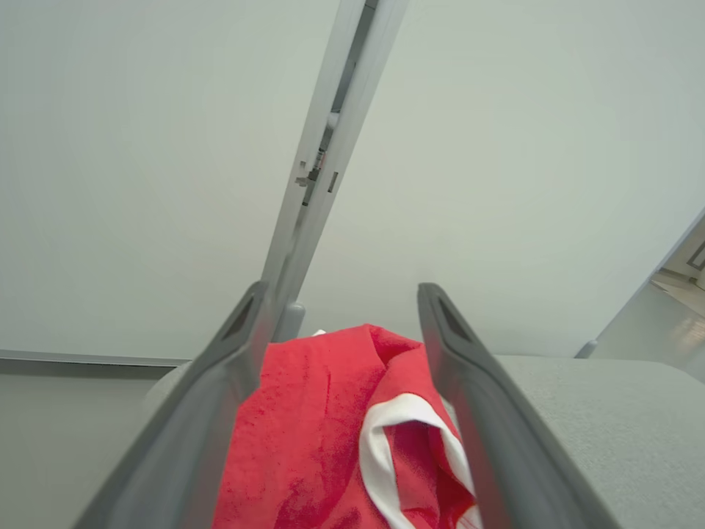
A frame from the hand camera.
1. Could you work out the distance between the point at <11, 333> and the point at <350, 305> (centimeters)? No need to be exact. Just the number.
58
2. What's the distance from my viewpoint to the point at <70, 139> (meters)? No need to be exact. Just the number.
0.43
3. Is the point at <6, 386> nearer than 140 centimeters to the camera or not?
Yes
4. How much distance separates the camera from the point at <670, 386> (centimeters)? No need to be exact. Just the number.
70
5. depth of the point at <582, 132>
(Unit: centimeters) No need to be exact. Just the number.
66
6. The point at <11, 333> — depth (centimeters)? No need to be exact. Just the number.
54
